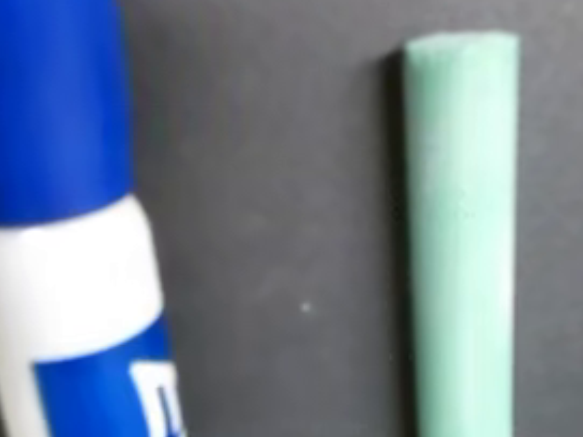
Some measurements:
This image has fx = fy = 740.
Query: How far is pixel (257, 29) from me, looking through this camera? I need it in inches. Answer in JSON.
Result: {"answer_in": 2.8}
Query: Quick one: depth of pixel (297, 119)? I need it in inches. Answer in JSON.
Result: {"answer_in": 2.9}
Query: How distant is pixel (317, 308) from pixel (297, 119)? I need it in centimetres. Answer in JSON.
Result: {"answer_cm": 2.1}
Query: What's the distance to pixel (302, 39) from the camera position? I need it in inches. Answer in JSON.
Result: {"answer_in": 2.8}
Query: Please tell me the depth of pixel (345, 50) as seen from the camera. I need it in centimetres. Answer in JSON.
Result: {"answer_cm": 7.3}
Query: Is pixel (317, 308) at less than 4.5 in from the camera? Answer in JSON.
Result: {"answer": true}
